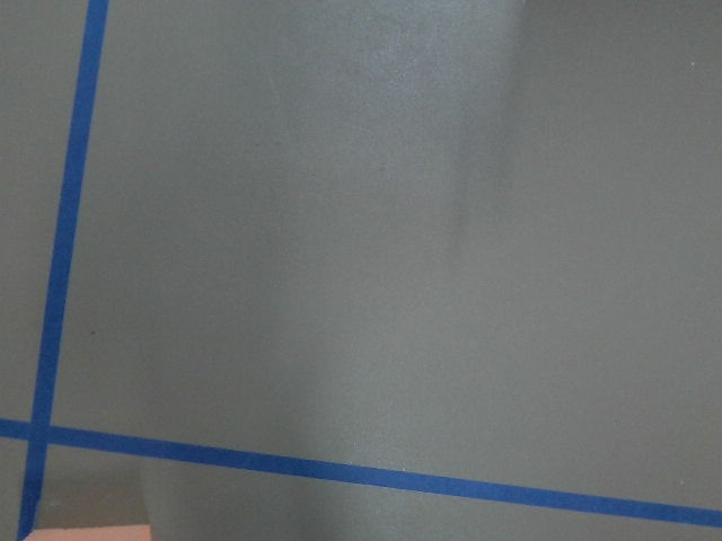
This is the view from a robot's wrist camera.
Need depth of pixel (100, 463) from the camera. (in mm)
The depth is 278 millimeters.
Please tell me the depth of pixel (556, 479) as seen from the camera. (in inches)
Pixel (556, 479) sits about 11.5 inches away.
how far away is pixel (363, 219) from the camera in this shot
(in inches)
Somewhere near 10.9 inches.
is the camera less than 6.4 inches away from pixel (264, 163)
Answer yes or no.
no
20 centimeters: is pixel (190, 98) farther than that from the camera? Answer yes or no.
yes
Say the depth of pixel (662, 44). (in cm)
Estimated at 27.8 centimeters.
